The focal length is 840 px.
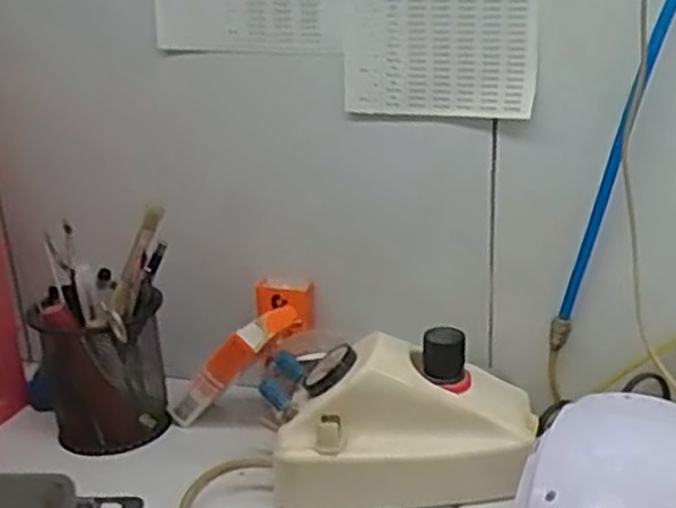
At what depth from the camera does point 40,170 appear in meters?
0.65

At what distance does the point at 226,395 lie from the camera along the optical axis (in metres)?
0.65

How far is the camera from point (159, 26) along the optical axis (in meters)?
0.60

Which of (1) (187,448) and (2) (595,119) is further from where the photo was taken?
(1) (187,448)

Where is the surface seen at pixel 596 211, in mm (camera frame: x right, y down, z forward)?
(168, -28, 533)

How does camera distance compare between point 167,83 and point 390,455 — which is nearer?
point 390,455

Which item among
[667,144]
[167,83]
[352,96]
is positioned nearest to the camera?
[667,144]

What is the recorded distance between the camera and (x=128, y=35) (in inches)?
24.51

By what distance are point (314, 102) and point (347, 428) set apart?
25.2 cm

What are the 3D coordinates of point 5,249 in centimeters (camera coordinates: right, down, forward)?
(-24.5, -0.2, 65.2)

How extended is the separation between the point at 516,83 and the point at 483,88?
0.070 feet

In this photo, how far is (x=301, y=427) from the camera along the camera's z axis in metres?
0.53

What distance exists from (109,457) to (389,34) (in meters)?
0.34

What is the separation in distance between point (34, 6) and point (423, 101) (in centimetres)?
29.2

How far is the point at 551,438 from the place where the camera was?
1.500ft

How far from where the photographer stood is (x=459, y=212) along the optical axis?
68.5 centimetres

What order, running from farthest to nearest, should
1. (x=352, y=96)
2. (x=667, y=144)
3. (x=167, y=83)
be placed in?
(x=167, y=83) > (x=352, y=96) > (x=667, y=144)

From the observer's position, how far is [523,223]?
557 millimetres

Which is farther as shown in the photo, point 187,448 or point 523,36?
point 187,448

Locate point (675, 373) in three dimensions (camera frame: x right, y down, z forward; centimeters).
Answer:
(22.5, 8.0, 53.8)

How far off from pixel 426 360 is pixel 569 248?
4.81 inches

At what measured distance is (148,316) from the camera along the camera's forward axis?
603 mm

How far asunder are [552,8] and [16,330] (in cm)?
45.4
